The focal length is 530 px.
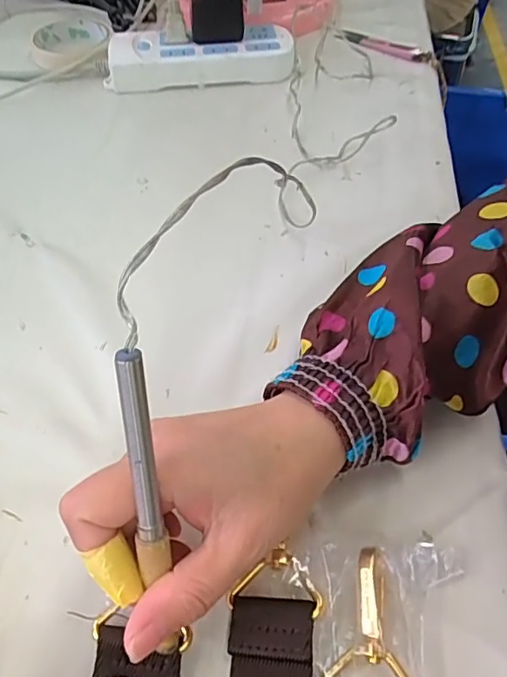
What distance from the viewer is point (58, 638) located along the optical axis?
0.228 metres

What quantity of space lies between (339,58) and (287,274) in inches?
12.60

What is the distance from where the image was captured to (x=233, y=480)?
198mm

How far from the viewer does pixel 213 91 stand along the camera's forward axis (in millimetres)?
514

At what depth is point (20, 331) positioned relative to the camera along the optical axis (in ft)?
1.088

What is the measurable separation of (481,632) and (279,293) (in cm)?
21.3

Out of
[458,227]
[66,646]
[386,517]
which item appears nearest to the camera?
[66,646]

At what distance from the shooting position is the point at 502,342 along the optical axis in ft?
0.900

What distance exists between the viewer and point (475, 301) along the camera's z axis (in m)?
0.272

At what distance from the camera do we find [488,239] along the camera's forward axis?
0.284 metres

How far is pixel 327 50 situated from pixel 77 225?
35.3 cm

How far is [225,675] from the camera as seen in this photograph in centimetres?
22.1

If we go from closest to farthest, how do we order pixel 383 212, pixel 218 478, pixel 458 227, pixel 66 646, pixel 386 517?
pixel 218 478
pixel 66 646
pixel 386 517
pixel 458 227
pixel 383 212

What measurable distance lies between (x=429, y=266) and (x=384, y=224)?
0.113 m

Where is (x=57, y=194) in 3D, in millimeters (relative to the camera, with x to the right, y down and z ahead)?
(-157, -115, 410)

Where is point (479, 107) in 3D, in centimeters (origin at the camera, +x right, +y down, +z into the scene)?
(44.8, -45.9, 106.3)

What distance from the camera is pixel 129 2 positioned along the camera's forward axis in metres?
0.619

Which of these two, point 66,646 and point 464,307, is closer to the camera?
point 66,646

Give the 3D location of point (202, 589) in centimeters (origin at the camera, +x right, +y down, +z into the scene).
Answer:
(-1.8, 8.9, 18.8)

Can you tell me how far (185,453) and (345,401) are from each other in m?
0.078

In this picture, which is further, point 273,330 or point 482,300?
point 273,330

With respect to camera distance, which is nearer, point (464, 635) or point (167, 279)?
point (464, 635)

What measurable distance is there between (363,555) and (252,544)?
0.223 ft
